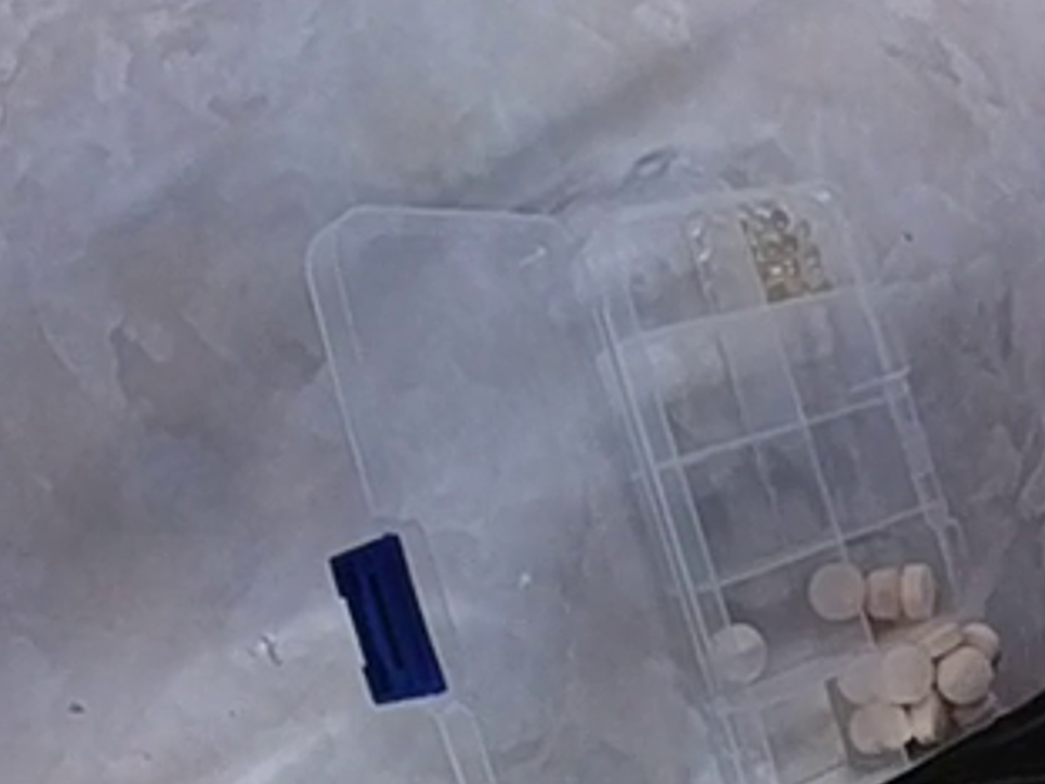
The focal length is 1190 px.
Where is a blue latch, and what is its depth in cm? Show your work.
Location: (376, 584)
Opposite edges: (363, 547), (411, 697)
Span in the image = √((411 - 363)² + (697 - 547)²) = 157 px
Real span ≈ 2.4 cm
Depth = focal length · real span / span in the image = 1190 · 2.4 / 157 = 18.2 cm
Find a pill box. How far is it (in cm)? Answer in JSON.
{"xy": [631, 417], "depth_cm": 24.4}
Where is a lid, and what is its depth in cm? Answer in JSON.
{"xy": [467, 340], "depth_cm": 23.2}
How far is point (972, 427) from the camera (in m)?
0.287
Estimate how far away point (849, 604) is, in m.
0.256
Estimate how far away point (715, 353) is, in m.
0.257
